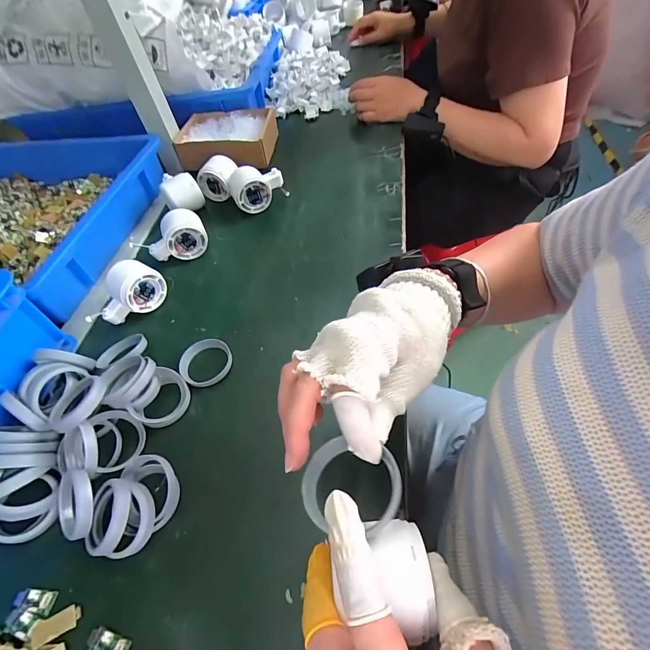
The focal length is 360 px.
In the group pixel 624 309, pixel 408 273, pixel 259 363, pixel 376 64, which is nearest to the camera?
pixel 624 309

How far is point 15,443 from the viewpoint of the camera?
34.1 centimetres

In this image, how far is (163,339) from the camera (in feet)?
1.576

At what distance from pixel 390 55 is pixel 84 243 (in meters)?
0.971

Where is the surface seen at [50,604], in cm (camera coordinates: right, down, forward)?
(-22.3, 22.7, 29.5)

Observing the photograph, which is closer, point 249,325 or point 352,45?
point 249,325

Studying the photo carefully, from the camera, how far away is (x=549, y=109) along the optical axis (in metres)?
0.631

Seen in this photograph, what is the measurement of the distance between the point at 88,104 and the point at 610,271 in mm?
978

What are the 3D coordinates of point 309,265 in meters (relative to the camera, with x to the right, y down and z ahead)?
(-0.022, -0.081, 0.497)

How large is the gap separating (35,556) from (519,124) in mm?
889

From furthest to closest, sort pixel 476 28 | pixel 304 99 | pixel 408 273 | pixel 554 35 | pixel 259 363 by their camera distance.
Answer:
pixel 304 99, pixel 476 28, pixel 554 35, pixel 259 363, pixel 408 273

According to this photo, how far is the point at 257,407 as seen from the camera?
0.387m

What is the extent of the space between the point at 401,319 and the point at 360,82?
0.665 m

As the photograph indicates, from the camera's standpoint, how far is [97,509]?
0.321m

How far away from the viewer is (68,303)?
0.504m

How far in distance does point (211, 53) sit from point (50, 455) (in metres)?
0.815

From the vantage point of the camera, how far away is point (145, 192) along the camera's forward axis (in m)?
0.620

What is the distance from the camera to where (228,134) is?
720 mm

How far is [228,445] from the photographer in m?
0.366

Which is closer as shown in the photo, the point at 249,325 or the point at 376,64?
the point at 249,325

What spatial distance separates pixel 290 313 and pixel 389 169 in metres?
0.341

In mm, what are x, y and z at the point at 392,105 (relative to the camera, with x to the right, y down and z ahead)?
(131, -424, 703)

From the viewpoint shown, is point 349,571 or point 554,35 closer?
point 349,571
